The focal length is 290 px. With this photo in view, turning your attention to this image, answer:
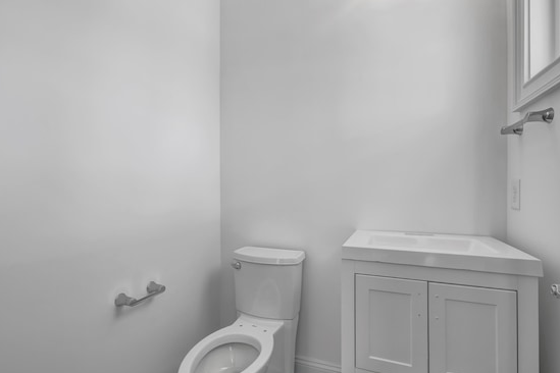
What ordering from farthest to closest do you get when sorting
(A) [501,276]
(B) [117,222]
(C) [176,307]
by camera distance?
1. (C) [176,307]
2. (B) [117,222]
3. (A) [501,276]

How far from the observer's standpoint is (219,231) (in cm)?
198

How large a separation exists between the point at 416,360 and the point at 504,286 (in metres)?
0.42

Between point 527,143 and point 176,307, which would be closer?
point 527,143

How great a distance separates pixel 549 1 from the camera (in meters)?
1.04

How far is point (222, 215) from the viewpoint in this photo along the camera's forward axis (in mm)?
1987

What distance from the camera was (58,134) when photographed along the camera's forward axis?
1075mm

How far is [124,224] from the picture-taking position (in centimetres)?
132

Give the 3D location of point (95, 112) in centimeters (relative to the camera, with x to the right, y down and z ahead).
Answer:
(-75, -30, 120)

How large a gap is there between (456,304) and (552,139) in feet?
2.15

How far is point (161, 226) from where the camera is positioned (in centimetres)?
152

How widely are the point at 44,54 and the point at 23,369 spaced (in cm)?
106

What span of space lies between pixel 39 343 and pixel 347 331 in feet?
3.69

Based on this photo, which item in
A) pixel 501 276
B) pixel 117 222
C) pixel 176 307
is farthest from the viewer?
pixel 176 307

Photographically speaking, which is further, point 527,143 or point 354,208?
point 354,208

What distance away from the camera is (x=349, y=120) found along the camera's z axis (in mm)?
1661

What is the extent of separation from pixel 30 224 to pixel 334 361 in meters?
1.60

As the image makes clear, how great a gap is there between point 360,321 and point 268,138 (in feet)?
3.82

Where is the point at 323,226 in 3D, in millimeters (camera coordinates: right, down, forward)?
(258, 237, 1704)

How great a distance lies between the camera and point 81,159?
1.15 metres

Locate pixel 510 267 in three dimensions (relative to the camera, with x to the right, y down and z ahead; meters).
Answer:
(0.80, 0.28, 0.99)

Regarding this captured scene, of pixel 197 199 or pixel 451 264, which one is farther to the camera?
pixel 197 199

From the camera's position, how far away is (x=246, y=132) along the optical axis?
6.32ft
